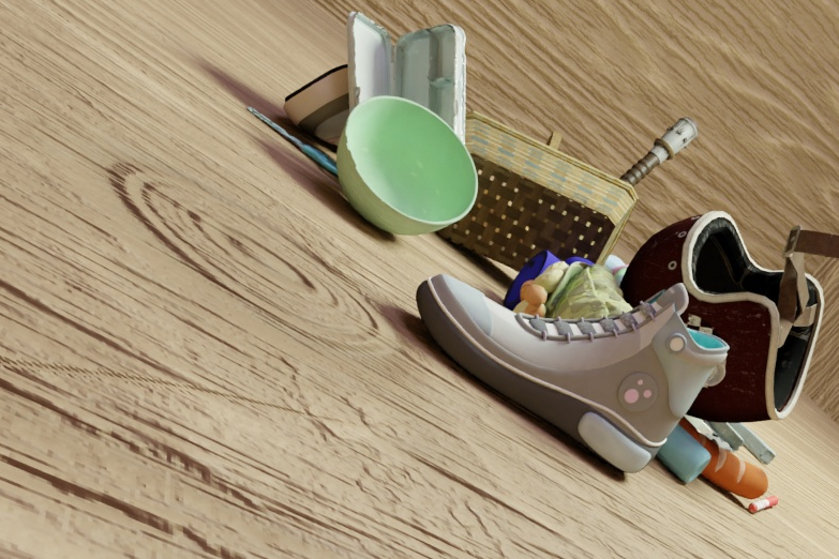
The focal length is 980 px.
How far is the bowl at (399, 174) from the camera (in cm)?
100.4
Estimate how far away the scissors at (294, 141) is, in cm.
105.4
